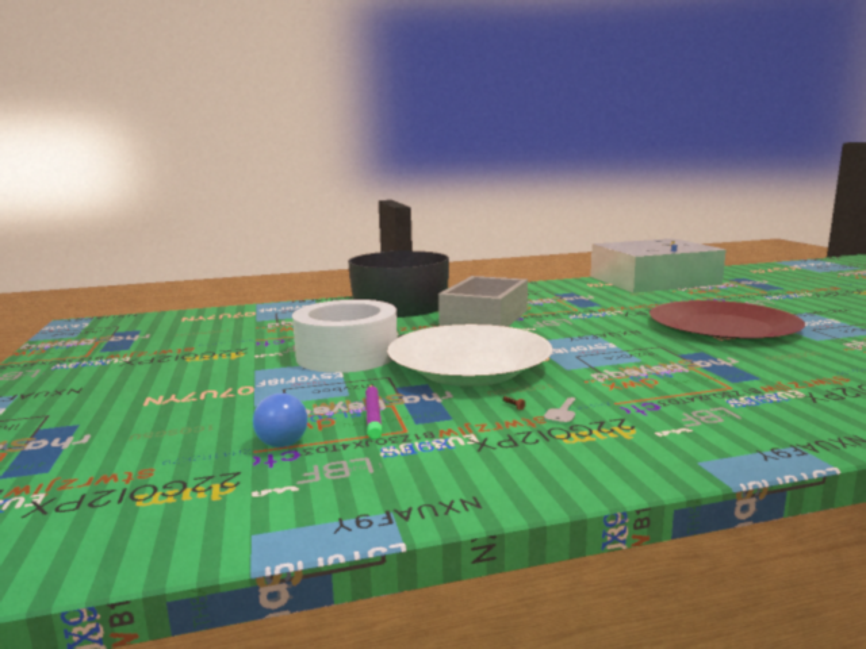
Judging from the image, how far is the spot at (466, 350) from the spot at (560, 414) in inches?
7.1 inches
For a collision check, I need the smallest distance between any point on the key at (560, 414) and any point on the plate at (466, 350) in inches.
1.7 inches
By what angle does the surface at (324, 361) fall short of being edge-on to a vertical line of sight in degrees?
0 degrees
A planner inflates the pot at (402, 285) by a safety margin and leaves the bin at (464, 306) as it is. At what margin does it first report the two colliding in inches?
1.0 inches
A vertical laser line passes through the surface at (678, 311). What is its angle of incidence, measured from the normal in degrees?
17 degrees
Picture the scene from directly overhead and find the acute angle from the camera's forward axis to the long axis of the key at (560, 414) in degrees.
27 degrees
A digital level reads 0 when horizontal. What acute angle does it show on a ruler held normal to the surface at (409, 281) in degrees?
3 degrees
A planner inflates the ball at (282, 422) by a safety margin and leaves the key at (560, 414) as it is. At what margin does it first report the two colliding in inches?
7.3 inches
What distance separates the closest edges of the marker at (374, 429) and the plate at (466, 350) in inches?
1.3 inches
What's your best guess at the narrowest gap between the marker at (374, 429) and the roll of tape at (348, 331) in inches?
2.3 inches
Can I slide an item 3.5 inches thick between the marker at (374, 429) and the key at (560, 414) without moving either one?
yes
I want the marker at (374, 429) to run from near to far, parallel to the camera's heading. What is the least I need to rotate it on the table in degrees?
6 degrees
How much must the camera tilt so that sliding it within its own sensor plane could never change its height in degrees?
74 degrees
